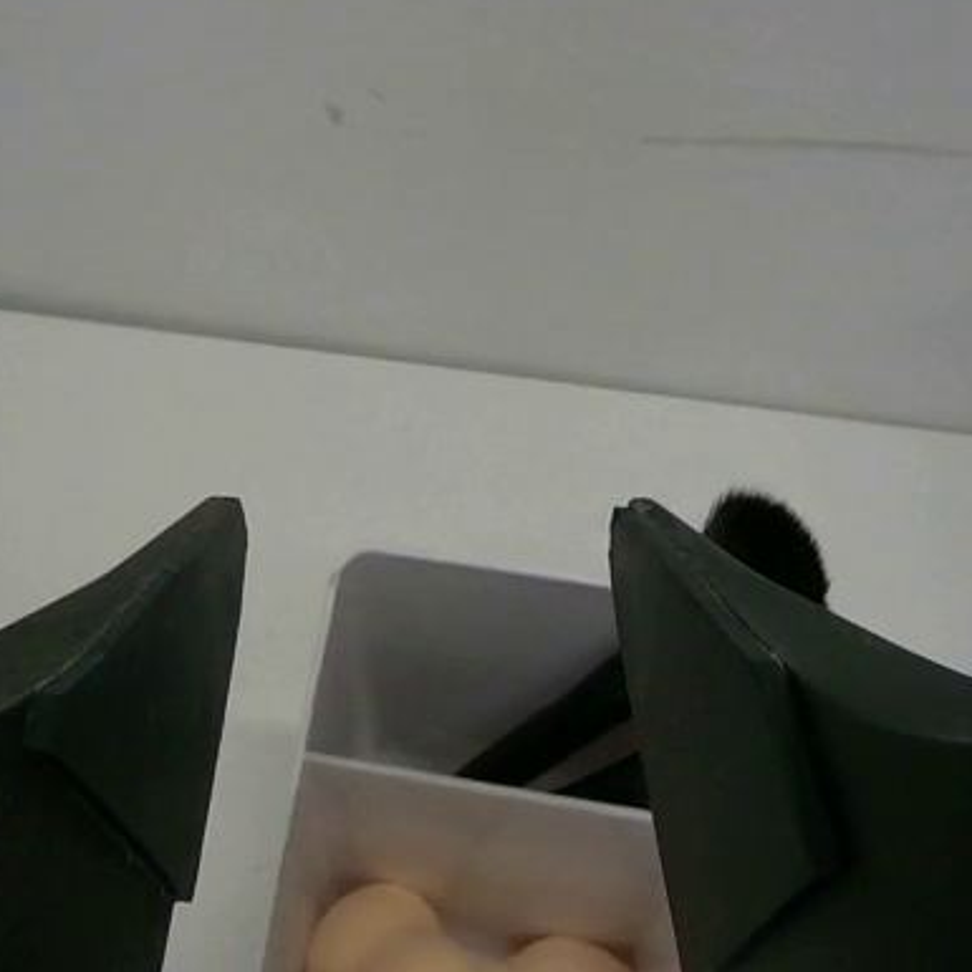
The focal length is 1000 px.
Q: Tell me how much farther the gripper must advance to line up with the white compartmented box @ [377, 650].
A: 0.043 metres.
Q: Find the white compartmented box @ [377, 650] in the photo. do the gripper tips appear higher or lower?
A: The gripper tips are higher in the photo.
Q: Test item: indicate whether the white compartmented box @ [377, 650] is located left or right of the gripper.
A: Left, that's it.
